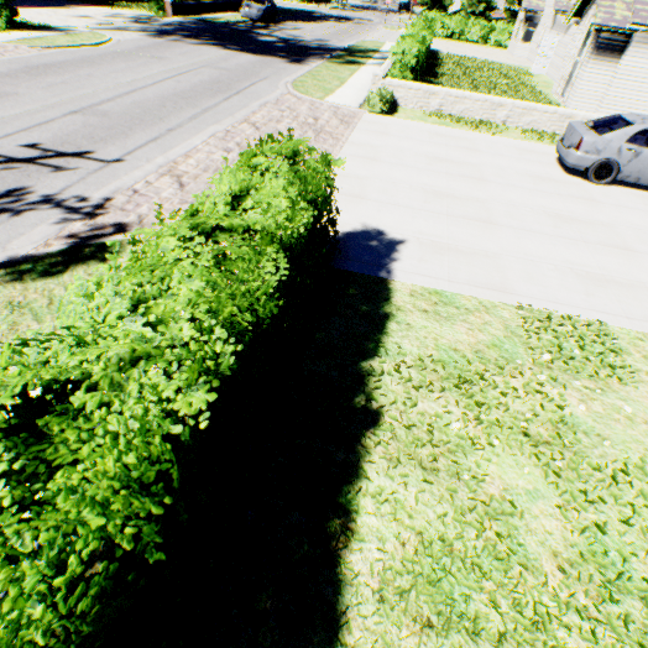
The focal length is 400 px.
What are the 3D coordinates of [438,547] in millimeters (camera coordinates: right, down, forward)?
(976, 1886, 3322)

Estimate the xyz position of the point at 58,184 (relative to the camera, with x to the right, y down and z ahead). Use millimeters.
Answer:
(-4882, -2581, 7531)

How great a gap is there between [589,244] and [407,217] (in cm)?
375

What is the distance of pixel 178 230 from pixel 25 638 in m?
2.68

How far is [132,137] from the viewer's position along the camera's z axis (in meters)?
9.71

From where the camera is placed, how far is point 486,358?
5090 mm

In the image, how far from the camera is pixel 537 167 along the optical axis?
1118cm

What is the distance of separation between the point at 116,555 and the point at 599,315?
6.80m

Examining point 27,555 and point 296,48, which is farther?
point 296,48

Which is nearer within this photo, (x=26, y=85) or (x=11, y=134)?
(x=11, y=134)

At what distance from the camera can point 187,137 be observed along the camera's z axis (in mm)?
10095

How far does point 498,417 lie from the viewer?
4.39m

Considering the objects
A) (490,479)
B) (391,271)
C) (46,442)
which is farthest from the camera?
(391,271)

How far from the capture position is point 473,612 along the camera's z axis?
2988mm

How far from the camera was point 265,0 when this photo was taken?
102 feet

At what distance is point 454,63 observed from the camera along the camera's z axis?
2515 centimetres

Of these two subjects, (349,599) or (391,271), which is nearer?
(349,599)

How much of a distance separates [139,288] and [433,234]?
5.92 meters

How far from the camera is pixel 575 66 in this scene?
20.3 meters

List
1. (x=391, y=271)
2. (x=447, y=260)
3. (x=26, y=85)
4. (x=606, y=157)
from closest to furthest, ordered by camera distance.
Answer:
1. (x=391, y=271)
2. (x=447, y=260)
3. (x=606, y=157)
4. (x=26, y=85)

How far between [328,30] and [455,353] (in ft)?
122

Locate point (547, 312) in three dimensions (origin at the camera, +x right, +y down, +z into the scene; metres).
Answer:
(3.46, -0.19, 5.96)

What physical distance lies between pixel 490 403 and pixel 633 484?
1540 millimetres
